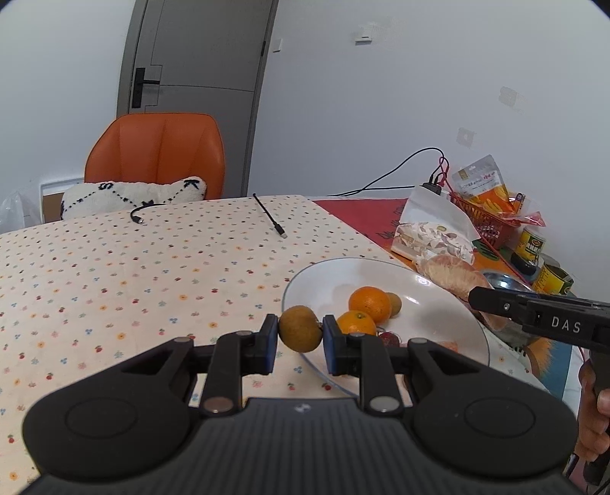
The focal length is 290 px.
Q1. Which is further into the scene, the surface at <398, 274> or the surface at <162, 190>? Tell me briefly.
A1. I think the surface at <162, 190>.

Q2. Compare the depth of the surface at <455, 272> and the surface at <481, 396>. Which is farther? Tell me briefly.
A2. The surface at <455, 272> is further away.

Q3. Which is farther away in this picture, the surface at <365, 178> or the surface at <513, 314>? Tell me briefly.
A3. That's the surface at <365, 178>.

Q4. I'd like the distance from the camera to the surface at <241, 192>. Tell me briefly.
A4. It's about 1921 millimeters away.

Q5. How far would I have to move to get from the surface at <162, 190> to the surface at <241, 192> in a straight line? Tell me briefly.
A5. About 1201 millimeters apart.

